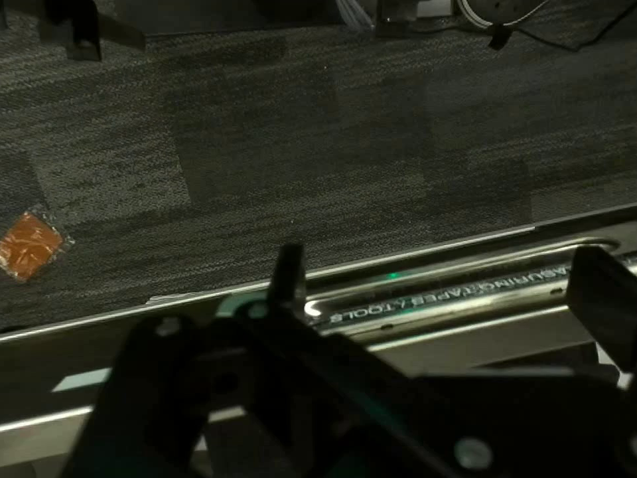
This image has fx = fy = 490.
Q1. What's the range from the camera to the spot at pixel (336,211), in cm?
A1. 102.4

Q2. is the orange packet located at (27,245) closer than 260 cm to the camera
Answer yes or no.
A2. Yes

Q3. Tell me how far into the scene the spot at pixel (233,194) sits, measured from the camera. Give it in cm.
A3. 102.0

Q4. Tell me how far into the scene the spot at pixel (463,99) sits, measured from the camera. Give it in cm.
A4. 95.7

Q5. How far back from the spot at pixel (602,285) is the spot at pixel (310,119) along the optical axis, in cm?
A5. 84.3

Q6. Estimate depth: the spot at pixel (576,90). Give it in cm.
A6. 94.3

Q7. Estimate the distance between the camera and the spot at pixel (92,183). Give it in cm.
A7. 102.2

Q8. Could you tell me how far apart the orange packet located at (27,245) and the spot at pixel (92,183) really are, in cm?
A8. 19.7

